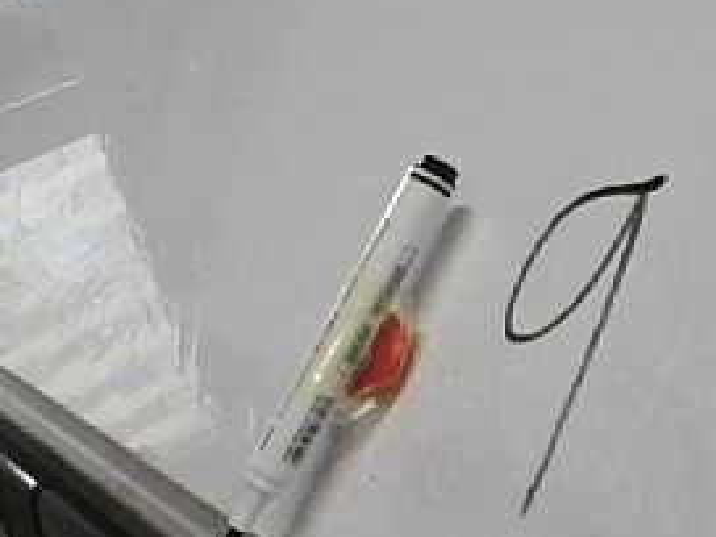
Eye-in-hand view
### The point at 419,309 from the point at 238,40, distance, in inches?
Approximately 8.7 in.

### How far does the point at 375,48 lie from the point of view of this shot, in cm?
Approximately 49.5 cm.

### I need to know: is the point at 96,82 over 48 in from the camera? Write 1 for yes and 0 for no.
0

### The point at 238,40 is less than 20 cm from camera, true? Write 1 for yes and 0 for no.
0

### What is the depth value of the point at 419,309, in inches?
Approximately 16.3 in.

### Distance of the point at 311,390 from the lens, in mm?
Approximately 408 mm.

